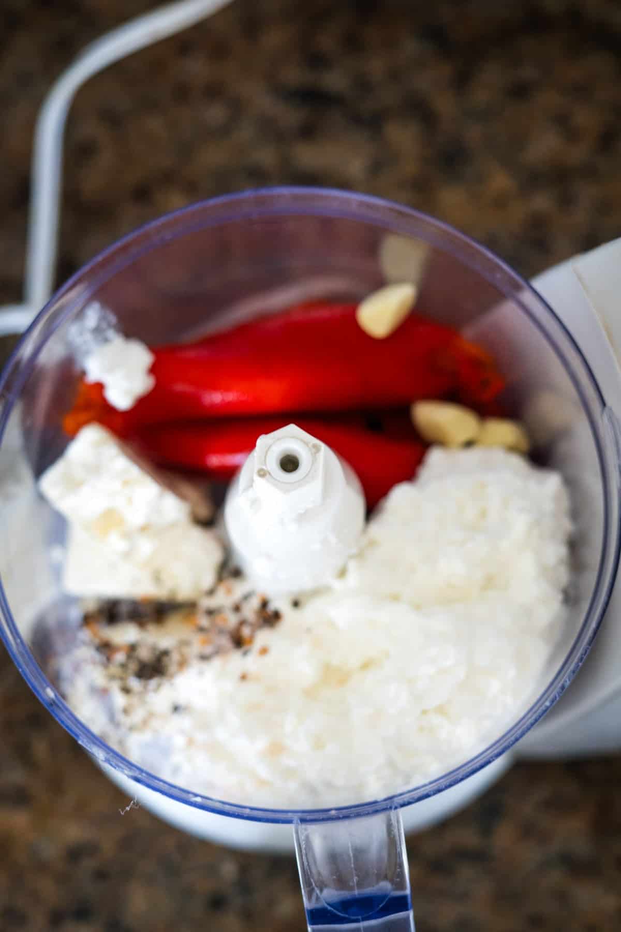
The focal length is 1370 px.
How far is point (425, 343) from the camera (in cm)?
41.5
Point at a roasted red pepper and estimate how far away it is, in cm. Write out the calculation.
Position in the image: (304, 369)
Edge pixels: (80, 395), (486, 354)
Size in the image = sqrt((486 - 80)**2 + (395 - 354)**2) = 408 px
Actual size ~ 12.2 cm
Depth = focal length * actual size / size in the image = 1370 * 12.2 / 408 = 41.0 cm
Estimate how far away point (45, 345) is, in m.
0.399
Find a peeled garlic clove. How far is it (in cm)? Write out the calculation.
Position in the image: (445, 423)
Edge pixels: (411, 414), (478, 432)
Size in the image = sqrt((478 - 411)**2 + (432 - 414)**2) = 69 px
Actual size ~ 2.1 cm
Depth = focal length * actual size / size in the image = 1370 * 2.1 / 69 = 41.7 cm
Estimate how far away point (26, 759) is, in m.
0.468
